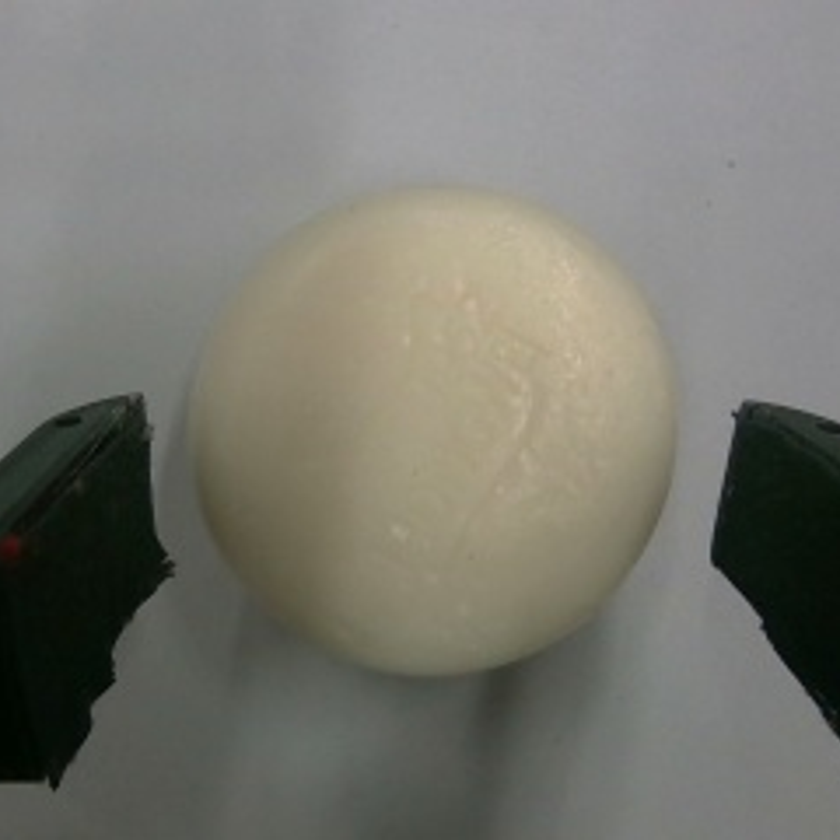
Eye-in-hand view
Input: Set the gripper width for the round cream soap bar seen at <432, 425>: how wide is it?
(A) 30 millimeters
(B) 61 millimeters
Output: (B) 61 millimeters
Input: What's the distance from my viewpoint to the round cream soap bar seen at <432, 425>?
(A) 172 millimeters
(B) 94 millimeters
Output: (B) 94 millimeters
